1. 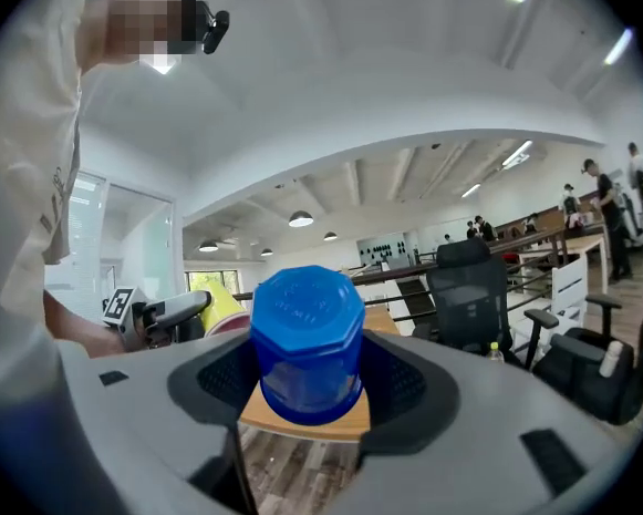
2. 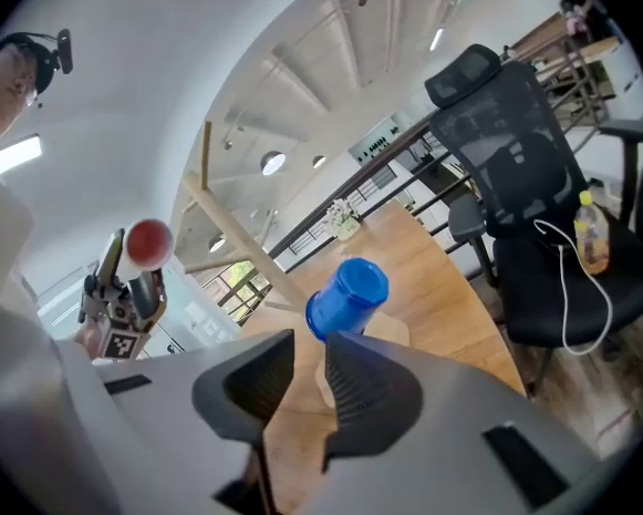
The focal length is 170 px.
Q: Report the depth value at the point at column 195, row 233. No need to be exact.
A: It's about 4.4 metres away.
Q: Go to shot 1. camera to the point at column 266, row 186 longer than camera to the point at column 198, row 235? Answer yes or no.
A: No.
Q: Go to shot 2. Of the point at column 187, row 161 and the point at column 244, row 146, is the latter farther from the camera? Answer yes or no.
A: Yes.
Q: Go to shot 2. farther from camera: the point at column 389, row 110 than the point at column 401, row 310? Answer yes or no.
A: Yes.
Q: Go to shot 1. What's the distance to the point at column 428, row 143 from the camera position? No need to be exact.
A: Estimated at 1.4 metres.
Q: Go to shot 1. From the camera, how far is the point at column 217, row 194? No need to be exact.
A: Close to 1.8 metres.
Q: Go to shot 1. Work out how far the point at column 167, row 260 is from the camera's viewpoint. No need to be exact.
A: Roughly 1.7 metres from the viewpoint.
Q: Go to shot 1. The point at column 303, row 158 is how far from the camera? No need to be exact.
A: About 1.5 metres from the camera.
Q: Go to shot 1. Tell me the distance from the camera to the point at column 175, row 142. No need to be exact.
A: It's roughly 1.7 metres from the lens.
